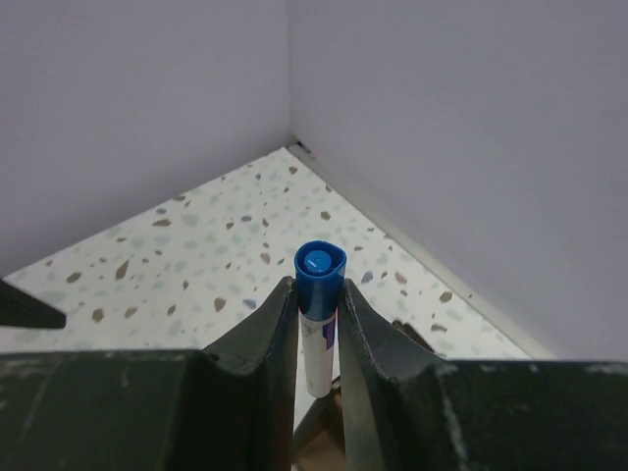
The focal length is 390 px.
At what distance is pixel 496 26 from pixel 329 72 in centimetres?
26.7

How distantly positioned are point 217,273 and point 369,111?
302 mm

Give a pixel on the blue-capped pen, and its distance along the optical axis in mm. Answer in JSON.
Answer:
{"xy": [319, 294], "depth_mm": 131}

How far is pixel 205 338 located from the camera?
45.5 centimetres

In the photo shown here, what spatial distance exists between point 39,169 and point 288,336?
540 millimetres

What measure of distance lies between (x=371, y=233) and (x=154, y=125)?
1.137 ft

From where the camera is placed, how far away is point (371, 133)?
0.552 metres

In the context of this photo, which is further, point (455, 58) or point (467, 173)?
point (467, 173)

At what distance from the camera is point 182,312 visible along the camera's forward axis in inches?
18.73

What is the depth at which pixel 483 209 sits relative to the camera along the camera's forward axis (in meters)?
0.454

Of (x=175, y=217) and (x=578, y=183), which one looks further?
(x=175, y=217)

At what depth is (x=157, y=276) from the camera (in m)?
0.510

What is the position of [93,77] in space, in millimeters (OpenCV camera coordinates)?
(-275, -198, 460)

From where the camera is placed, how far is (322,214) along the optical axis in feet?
1.918

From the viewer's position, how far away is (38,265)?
519 mm

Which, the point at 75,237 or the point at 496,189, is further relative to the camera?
the point at 75,237

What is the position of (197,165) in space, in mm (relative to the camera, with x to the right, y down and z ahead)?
(-204, -125, 634)

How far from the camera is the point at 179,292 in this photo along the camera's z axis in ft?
1.619
